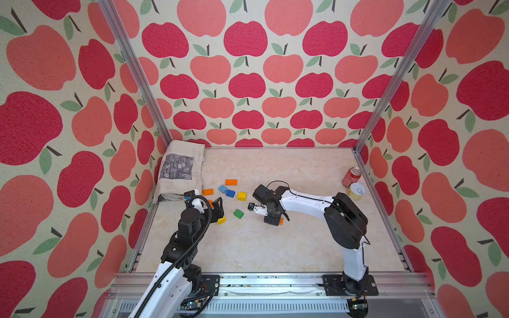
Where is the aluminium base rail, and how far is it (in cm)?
(246, 295), 73.2 cm
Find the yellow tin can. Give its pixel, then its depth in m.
(356, 191), 0.961 m
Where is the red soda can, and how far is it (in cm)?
(353, 175), 97.0 cm
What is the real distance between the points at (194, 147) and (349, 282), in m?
0.994
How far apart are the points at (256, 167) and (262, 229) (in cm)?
38.1
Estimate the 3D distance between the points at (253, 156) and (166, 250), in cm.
74.8
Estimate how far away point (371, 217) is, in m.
0.933
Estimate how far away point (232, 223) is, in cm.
92.1
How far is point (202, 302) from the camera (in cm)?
72.1
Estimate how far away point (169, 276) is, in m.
0.513
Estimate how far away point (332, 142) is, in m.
1.249
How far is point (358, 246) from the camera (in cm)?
51.8
